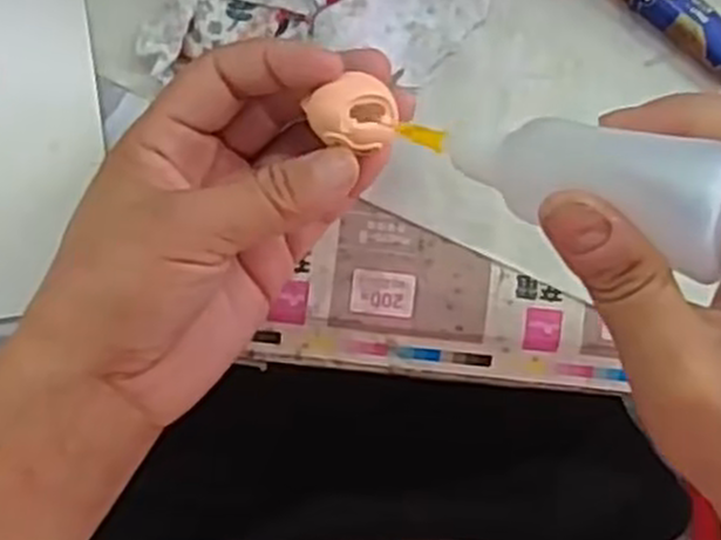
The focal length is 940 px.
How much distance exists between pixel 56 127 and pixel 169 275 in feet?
0.321

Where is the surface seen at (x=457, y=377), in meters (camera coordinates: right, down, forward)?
(0.038, 0.041, 0.361)

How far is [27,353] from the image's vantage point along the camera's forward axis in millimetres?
284

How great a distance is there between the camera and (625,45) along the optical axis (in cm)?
35.9

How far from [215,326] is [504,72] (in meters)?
0.148

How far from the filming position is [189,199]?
281mm

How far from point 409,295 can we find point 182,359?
0.302 ft

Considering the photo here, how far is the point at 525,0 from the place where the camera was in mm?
356

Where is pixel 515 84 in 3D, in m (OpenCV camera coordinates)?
(0.060, -0.072, 0.357)

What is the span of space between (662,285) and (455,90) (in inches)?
5.73

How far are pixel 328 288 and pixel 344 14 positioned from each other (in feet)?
0.330

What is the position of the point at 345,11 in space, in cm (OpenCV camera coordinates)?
(-0.5, -9.4, 33.3)

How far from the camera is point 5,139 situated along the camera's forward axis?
33.8 cm

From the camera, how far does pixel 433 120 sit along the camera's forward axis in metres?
0.356

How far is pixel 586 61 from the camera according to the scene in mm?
358

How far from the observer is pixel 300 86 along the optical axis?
300 millimetres

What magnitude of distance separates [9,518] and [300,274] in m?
0.124

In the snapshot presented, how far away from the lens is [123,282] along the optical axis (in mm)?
275
